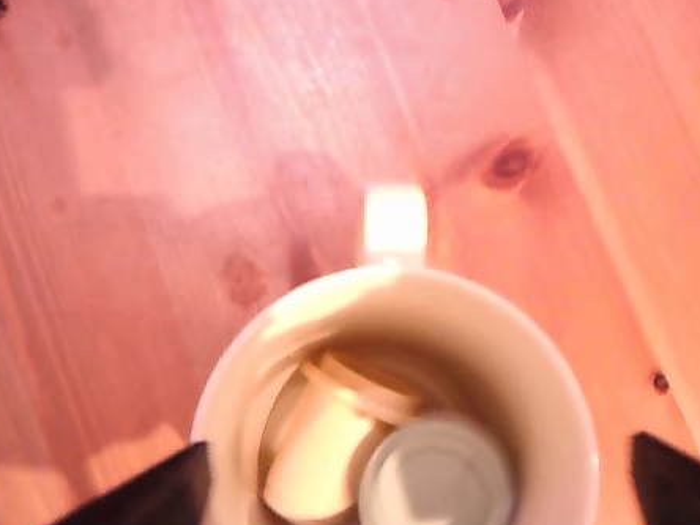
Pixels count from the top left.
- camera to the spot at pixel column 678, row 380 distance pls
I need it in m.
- 0.225 meters
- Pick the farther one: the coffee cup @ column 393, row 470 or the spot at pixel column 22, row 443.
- the spot at pixel column 22, row 443
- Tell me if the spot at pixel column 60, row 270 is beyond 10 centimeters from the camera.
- yep
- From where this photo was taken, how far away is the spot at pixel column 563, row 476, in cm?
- 14.9 centimeters
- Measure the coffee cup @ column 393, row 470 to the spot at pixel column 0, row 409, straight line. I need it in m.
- 0.121 meters
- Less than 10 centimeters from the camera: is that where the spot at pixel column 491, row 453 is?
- nope
